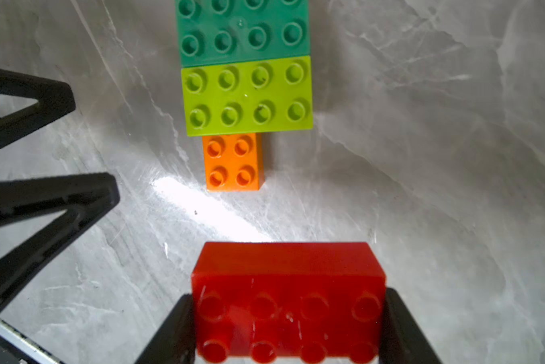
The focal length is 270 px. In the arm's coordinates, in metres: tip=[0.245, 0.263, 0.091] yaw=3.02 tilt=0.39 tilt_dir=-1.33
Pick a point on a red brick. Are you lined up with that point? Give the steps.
Red brick: at (287, 301)
Spot straight below the gripper: (270, 310)
Gap right in the image ≈ 0.006 m
Gap up in the image ≈ 0.009 m
Image right, in the arm's axes = (cos(yaw), sin(yaw)) = (cos(3.02), sin(3.02)) = (-0.993, 0.121)
Image up, in the arm's axes = (-sin(yaw), cos(yaw)) = (-0.121, -0.993)
Move = gap right × image right + gap up × image up = 0.006 × (-0.993, 0.121) + 0.009 × (-0.121, -0.993) = (-0.007, -0.008) m
New position = tip + move = (0.245, 0.263) + (-0.007, -0.008) = (0.238, 0.255) m
Distance to move = √((-0.007)² + (-0.008)²) = 0.011 m
Lined up (within 0.02 m)? 0.011 < 0.02, so yes
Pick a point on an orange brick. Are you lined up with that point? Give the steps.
Orange brick: at (234, 162)
Spot straight below the gripper: (270, 310)
Gap right in the image ≈ -0.030 m
Gap up in the image ≈ 0.041 m
Image right, in the arm's axes = (cos(yaw), sin(yaw)) = (cos(3.02), sin(3.02)) = (-0.993, 0.121)
Image up, in the arm's axes = (-sin(yaw), cos(yaw)) = (-0.121, -0.993)
Move = gap right × image right + gap up × image up = -0.030 × (-0.993, 0.121) + 0.041 × (-0.121, -0.993) = (0.025, -0.044) m
New position = tip + move = (0.245, 0.263) + (0.025, -0.044) = (0.270, 0.219) m
Distance to move = √(0.025² + (-0.044)²) = 0.051 m
Lined up (within 0.02 m)? 0.051 ≥ 0.02, so no
